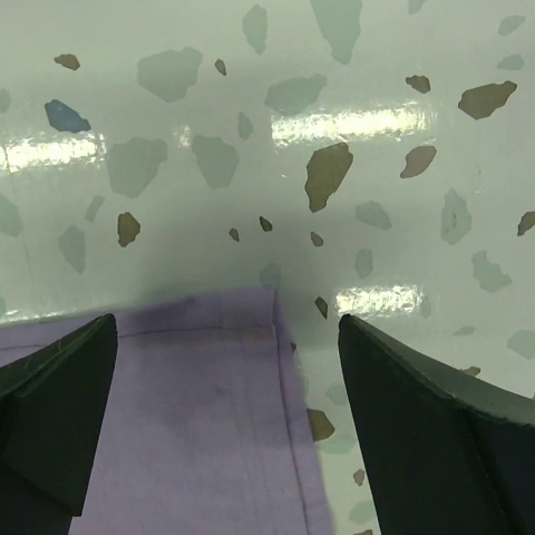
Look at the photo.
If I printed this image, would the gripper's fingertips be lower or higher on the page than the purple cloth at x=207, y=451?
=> Higher.
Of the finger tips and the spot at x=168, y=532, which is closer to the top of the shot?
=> The finger tips.
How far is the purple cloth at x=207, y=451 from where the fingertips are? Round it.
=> About 7 cm.
